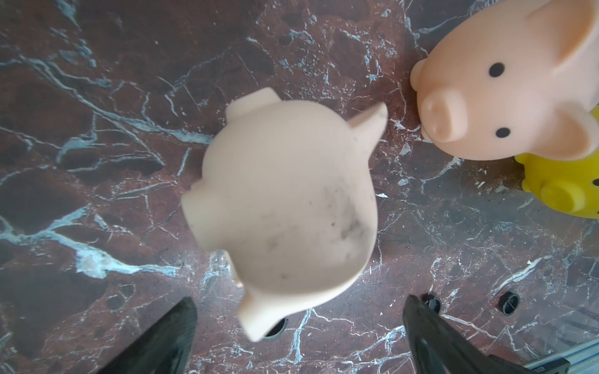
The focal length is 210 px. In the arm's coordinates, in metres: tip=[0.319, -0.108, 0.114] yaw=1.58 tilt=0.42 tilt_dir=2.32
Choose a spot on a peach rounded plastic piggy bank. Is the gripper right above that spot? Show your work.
Peach rounded plastic piggy bank: pixel (506, 81)
Spot straight below the gripper: (263, 226)
Offset right in the picture ≈ 0.132 m
Offset up in the picture ≈ 0.101 m
Picture right, in the arm's axes = (cos(yaw), sin(yaw)) = (cos(1.58), sin(1.58)) = (-0.009, 1.000)
Picture up, in the arm's axes = (-sin(yaw), cos(yaw)) = (-1.000, -0.009)
Move = offset right × picture right + offset up × picture up = 0.132 × (-0.009, 1.000) + 0.101 × (-1.000, -0.009) = (-0.102, 0.131) m
New position = tip + move = (0.319, -0.108) + (-0.102, 0.131) = (0.217, 0.023) m
Length of the move = √((-0.102)² + 0.131²) = 0.166 m
Lined up (within 0.02 m)? 0.166 ≥ 0.02, so no
